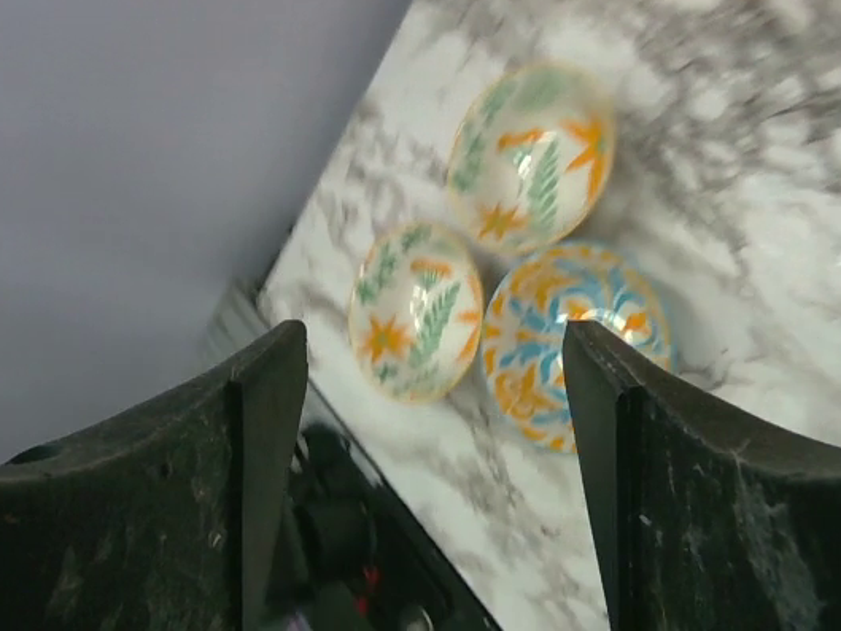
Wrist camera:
**Question:** The sun-patterned bowl near (576, 280) is on the left or the right of the end effector? Answer in JSON.
**Answer:** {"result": "right"}

**Question:** Determine if the end effector, advanced 0.34 m along its pointing direction, would still be short of the sun-patterned bowl near (576, 280). Answer in JSON.
**Answer:** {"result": false}

